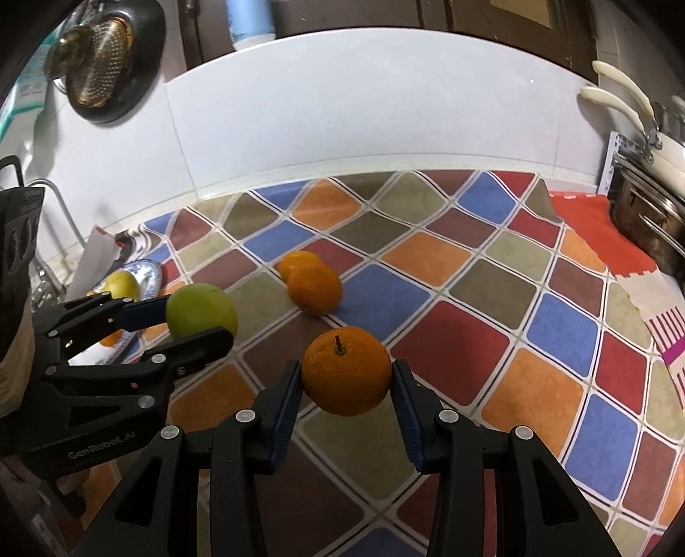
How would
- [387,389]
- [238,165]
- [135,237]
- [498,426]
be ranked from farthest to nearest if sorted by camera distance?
[135,237]
[238,165]
[498,426]
[387,389]

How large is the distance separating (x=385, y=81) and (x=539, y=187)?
0.868ft

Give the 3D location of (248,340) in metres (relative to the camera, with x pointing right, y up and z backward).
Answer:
(-0.078, -0.037, -0.198)

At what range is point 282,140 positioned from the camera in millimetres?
302

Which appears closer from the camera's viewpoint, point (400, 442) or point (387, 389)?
point (387, 389)

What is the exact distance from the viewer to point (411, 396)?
8.7 centimetres

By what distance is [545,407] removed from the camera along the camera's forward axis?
0.418ft

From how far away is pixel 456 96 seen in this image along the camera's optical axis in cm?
25.4

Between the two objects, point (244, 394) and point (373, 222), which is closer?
point (244, 394)

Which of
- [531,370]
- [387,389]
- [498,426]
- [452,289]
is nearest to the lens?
[387,389]

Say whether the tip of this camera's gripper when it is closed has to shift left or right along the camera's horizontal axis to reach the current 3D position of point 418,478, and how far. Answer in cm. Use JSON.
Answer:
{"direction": "right", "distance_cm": 3.8}

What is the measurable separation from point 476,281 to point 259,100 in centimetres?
33.1

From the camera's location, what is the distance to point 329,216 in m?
0.324

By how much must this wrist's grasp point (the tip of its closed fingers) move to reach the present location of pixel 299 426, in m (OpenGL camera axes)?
(-0.030, -0.044, -0.017)

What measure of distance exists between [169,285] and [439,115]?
0.406m

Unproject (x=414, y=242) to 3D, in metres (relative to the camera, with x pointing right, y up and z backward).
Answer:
(0.071, 0.055, -0.269)

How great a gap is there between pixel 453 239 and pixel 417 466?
24.8cm

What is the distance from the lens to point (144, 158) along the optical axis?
284mm

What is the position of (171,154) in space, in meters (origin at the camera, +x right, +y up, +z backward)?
(-0.264, 0.211, -0.292)

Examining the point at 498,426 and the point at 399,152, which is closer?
the point at 498,426

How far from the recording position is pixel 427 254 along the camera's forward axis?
252mm

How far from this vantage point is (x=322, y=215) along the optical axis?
325 mm

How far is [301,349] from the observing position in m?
0.189

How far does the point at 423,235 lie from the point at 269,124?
244 mm

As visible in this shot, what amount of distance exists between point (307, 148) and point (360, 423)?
32.6cm

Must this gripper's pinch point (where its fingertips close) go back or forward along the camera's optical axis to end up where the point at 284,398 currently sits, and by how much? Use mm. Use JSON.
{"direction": "back", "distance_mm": 42}

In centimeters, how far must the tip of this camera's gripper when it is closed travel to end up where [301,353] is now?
6.6
